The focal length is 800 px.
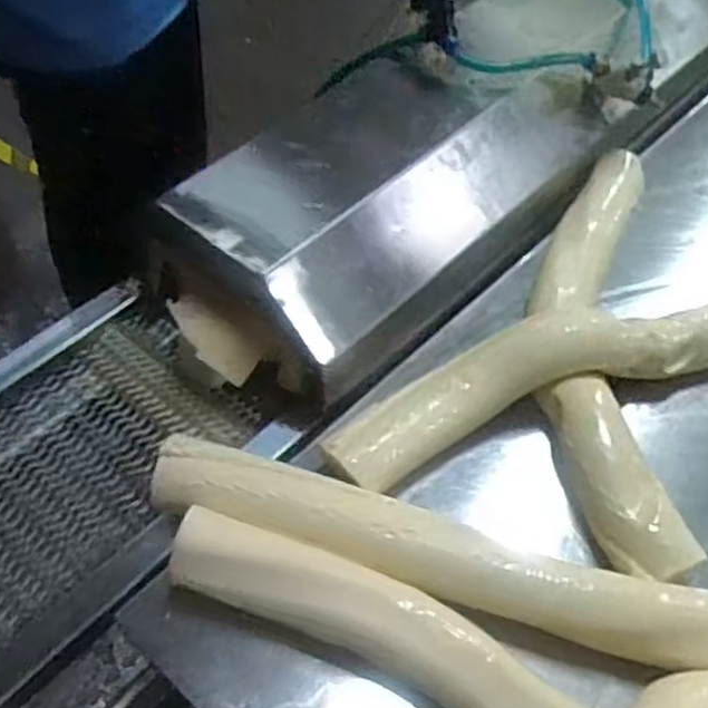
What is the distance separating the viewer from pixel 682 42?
2.460 ft

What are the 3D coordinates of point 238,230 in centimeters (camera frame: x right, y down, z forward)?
(-7.8, -8.3, 54.3)

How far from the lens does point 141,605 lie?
0.481m

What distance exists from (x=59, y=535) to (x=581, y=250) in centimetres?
43.3

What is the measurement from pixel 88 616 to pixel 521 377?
31.5 cm

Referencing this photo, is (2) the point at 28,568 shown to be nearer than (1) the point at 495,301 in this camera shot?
Yes

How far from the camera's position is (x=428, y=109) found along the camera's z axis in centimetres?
65.1

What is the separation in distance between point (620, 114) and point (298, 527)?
0.451 m

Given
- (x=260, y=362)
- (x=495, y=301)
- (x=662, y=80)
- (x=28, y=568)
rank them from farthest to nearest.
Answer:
(x=662, y=80), (x=495, y=301), (x=260, y=362), (x=28, y=568)

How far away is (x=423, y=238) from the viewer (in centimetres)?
57.9

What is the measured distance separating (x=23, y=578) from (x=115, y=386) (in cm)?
15.2

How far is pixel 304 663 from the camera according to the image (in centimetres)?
44.4

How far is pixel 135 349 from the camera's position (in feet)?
2.024

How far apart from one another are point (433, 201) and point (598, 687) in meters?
0.340

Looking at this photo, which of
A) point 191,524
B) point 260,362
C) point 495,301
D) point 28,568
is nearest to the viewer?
point 191,524

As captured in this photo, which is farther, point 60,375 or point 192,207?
point 60,375

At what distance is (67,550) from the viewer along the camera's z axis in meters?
0.516

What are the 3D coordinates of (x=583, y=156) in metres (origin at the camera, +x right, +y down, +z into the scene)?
(0.190, -0.163, 0.665)

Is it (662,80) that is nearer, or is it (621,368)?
(621,368)

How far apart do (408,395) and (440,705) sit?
7.46 inches

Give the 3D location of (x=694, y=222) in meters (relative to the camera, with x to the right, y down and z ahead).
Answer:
(0.302, -0.117, 0.709)

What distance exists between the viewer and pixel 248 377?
55.4 centimetres

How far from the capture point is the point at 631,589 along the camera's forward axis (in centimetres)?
45.7
